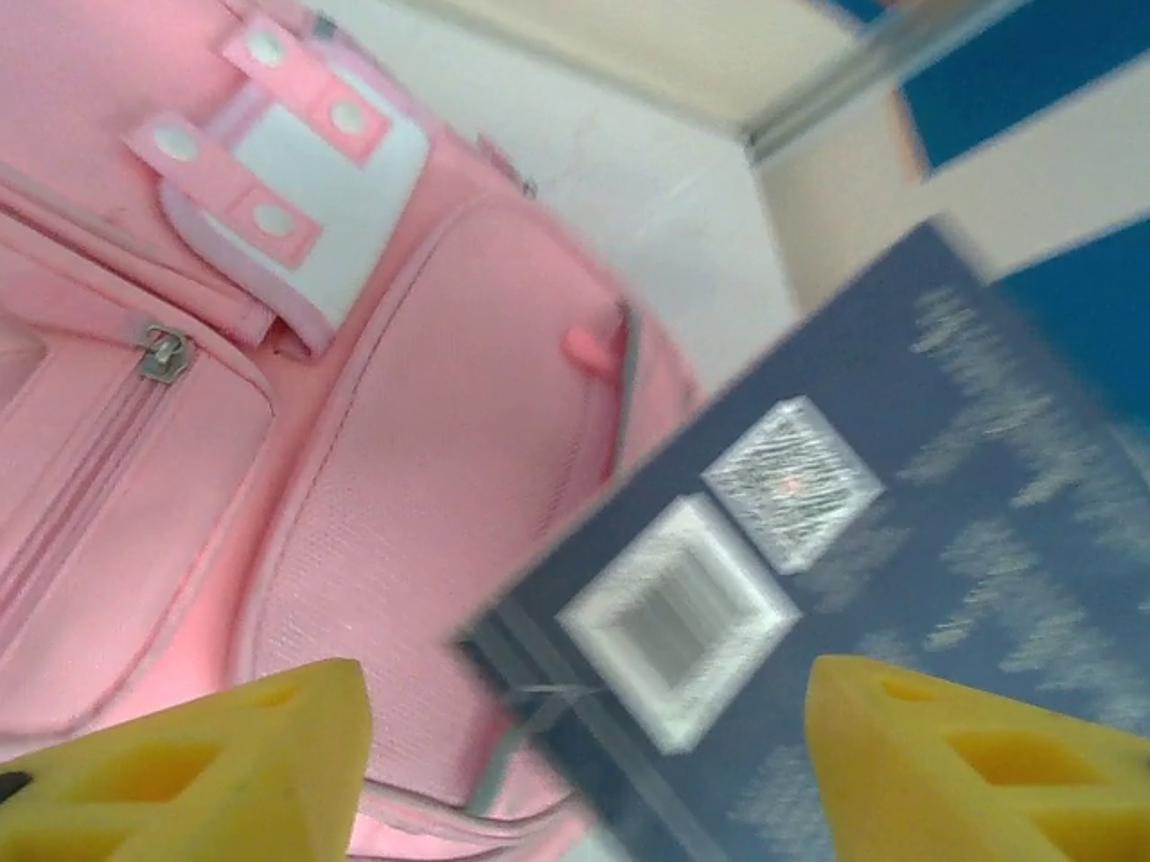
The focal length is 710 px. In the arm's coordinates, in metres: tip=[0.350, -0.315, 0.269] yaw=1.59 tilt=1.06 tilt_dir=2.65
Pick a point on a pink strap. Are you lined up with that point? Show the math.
Pink strap: at (265, 52)
Where the gripper would land if lowered vertically: (273, 718)
Offset right in the image ≈ -0.039 m
Offset up in the image ≈ 0.209 m
Image right, in the arm's axes = (cos(yaw), sin(yaw)) = (cos(1.59), sin(1.59)) = (-0.019, 1.000)
Image up, in the arm's axes = (-sin(yaw), cos(yaw)) = (-1.000, -0.019)
Move = offset right × image right + offset up × image up = -0.039 × (-0.019, 1.000) + 0.209 × (-1.000, -0.019) = (-0.208, -0.043) m
New position = tip + move = (0.350, -0.315) + (-0.208, -0.043) = (0.142, -0.358) m
Distance to move = √((-0.208)² + (-0.043)²) = 0.212 m
Lined up (within 0.02 m)? 0.212 ≥ 0.02, so no
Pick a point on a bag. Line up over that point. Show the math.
Bag: at (317, 372)
Where the gripper would land if lowered vertically: (273, 718)
Offset right in the image ≈ -0.002 m
Offset up in the image ≈ 0.100 m
Image right, in the arm's axes = (cos(yaw), sin(yaw)) = (cos(1.59), sin(1.59)) = (-0.019, 1.000)
Image up, in the arm's axes = (-sin(yaw), cos(yaw)) = (-1.000, -0.019)
Move = offset right × image right + offset up × image up = -0.002 × (-0.019, 1.000) + 0.100 × (-1.000, -0.019) = (-0.100, -0.004) m
New position = tip + move = (0.350, -0.315) + (-0.100, -0.004) = (0.250, -0.319) m
Distance to move = √((-0.100)² + (-0.004)²) = 0.100 m
Lined up before moving (within 0.02 m)? 0.100 ≥ 0.02, so no
